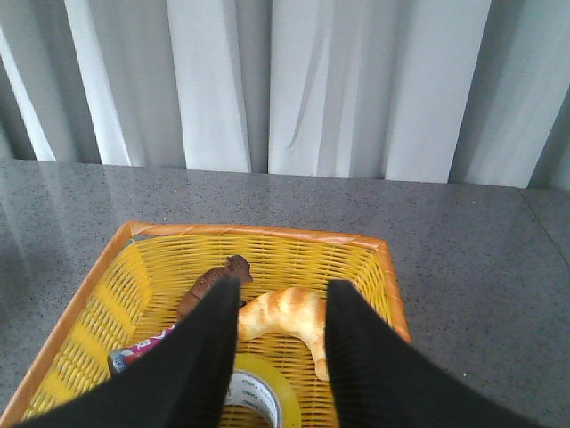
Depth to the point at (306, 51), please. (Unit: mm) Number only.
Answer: 565
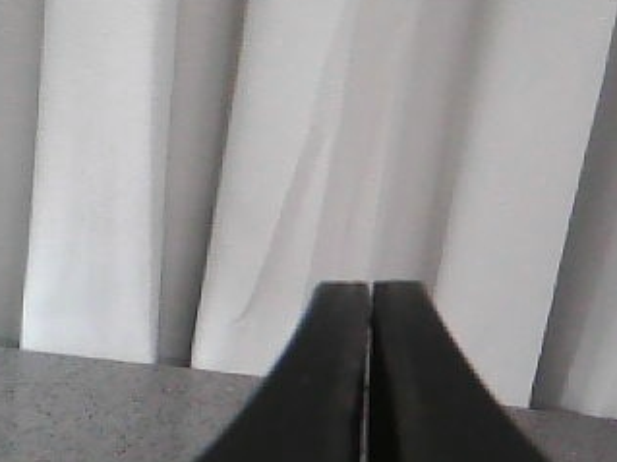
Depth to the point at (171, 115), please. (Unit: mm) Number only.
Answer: 694
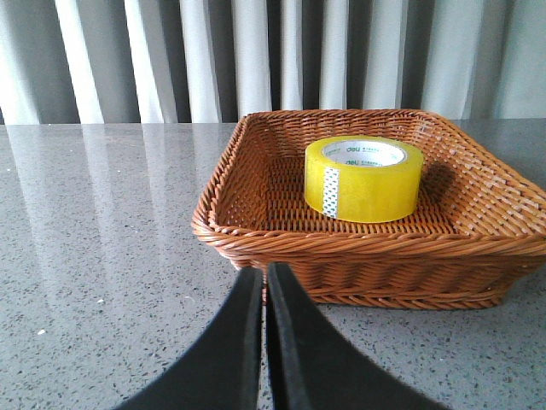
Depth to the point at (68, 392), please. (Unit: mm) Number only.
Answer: 235
